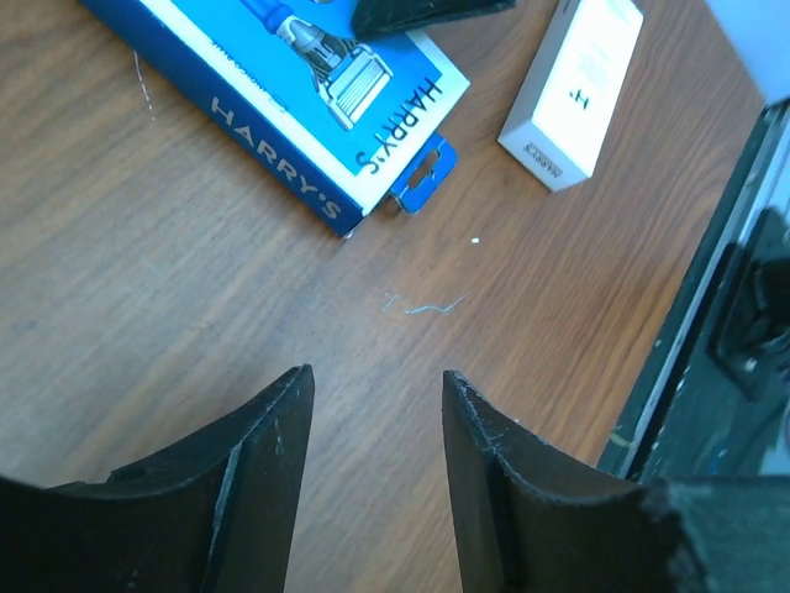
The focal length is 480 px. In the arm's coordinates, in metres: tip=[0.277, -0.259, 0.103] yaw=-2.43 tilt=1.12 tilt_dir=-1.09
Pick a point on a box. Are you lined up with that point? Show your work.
Box: at (563, 108)
Spot straight below the gripper: (297, 390)
Gap right in the image ~ 0.151 m
Gap up in the image ~ 0.179 m
Image right, in the arm's axes = (cos(yaw), sin(yaw)) = (cos(-2.43), sin(-2.43)) = (-0.757, -0.653)
Image up, in the arm's axes = (-sin(yaw), cos(yaw)) = (0.653, -0.757)
Move = gap right * image right + gap up * image up = 0.151 * (-0.757, -0.653) + 0.179 * (0.653, -0.757) = (0.003, -0.234) m
New position = tip + move = (0.277, -0.259) + (0.003, -0.234) = (0.280, -0.493) m
Distance to move = sqrt(0.003**2 + (-0.234)**2) = 0.234 m
Lined up (within 0.02 m)? 0.234 >= 0.02, so no
